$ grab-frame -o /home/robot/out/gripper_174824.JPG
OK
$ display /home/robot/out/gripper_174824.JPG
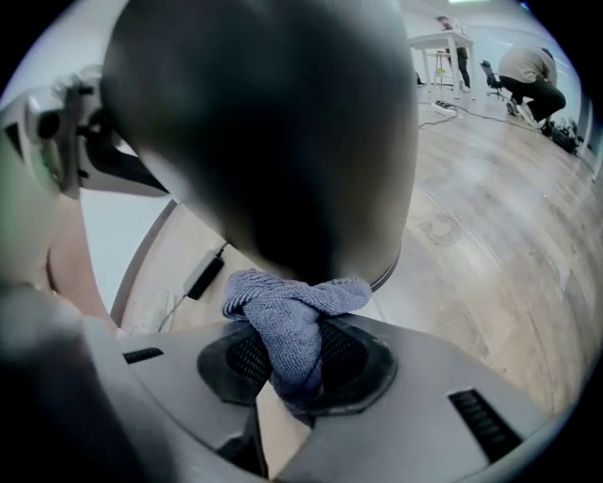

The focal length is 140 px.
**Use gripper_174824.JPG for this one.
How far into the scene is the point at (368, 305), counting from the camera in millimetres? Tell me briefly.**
Roughly 159 mm.

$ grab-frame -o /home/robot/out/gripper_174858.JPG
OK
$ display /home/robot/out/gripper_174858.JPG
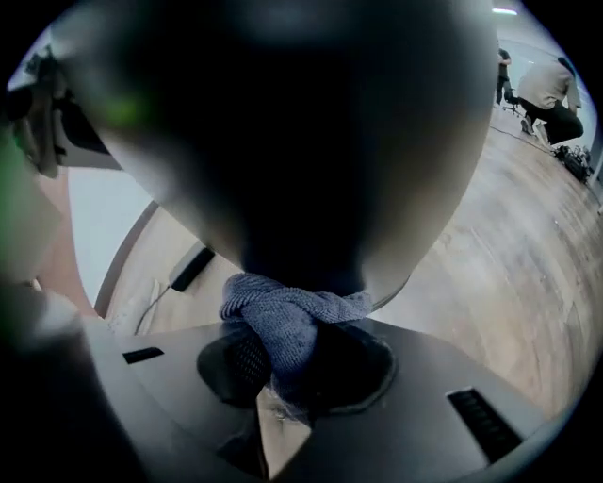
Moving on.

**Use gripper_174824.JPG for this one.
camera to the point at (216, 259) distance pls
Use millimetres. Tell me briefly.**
295 mm.

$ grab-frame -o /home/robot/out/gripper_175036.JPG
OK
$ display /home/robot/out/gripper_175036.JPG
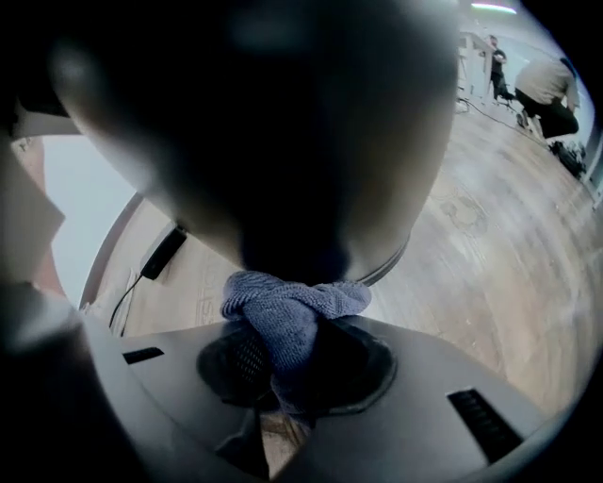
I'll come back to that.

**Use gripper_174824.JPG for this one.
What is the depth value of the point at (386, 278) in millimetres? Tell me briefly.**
Depth: 165 mm.

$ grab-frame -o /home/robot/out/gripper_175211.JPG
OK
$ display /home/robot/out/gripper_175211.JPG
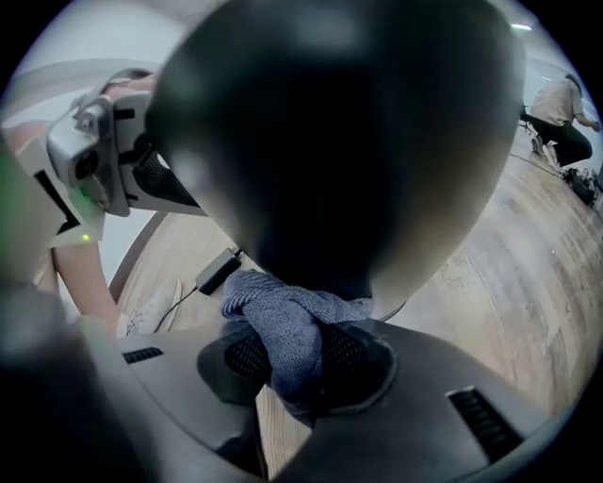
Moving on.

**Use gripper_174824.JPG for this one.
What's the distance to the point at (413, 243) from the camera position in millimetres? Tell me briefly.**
The depth is 175 mm.

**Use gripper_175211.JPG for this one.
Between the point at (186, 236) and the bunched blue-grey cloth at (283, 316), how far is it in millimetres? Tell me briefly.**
Estimated: 647 mm.

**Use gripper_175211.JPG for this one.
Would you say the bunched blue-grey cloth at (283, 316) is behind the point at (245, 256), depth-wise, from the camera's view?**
no

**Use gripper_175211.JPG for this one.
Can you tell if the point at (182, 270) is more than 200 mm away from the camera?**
yes

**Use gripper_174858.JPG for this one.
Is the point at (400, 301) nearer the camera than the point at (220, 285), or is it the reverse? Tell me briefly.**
Looks like the point at (400, 301).

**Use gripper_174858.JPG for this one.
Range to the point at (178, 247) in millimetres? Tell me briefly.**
Depth: 351 mm.

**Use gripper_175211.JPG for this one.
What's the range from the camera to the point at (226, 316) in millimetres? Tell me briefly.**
Somewhere near 75 mm.

